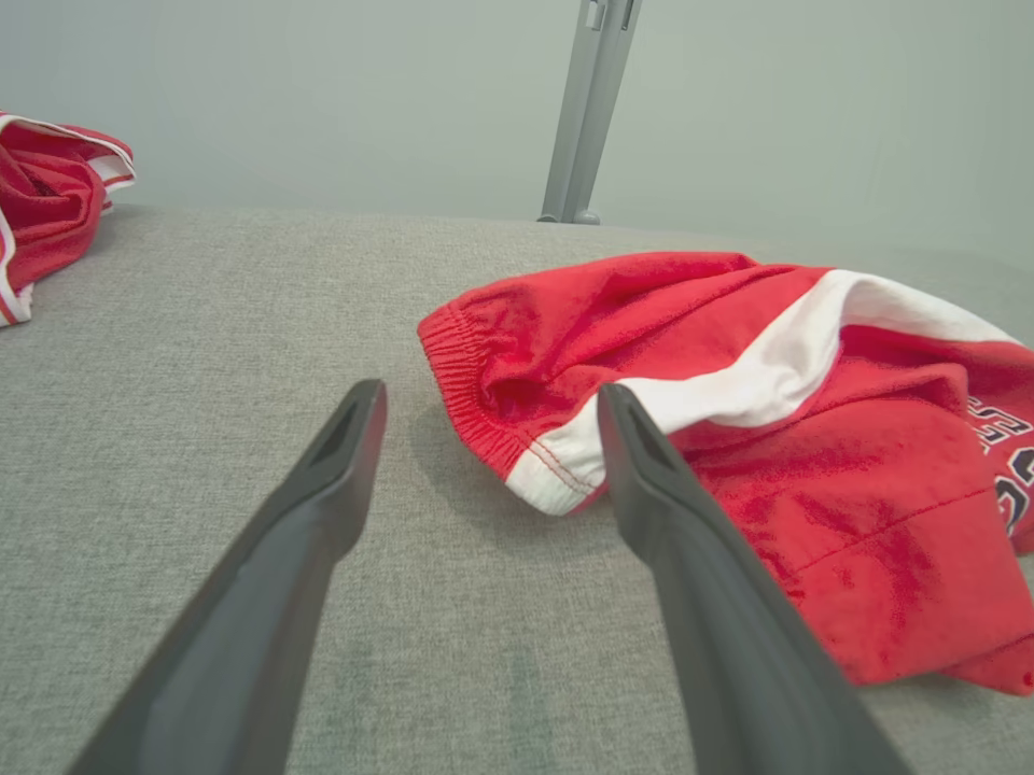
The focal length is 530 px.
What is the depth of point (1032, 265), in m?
0.925
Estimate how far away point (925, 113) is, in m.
0.716
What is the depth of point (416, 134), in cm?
64.1
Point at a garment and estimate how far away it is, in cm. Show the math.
Pixel: (756, 431)
Edges: (510, 278), (1017, 555)
Span in pixels = sqrt((1017 - 510)**2 + (555 - 278)**2) = 578 px
Physical span ~ 17.9 cm
Depth = focal length * physical span / span in pixels = 530 * 17.9 / 578 = 16.4 cm
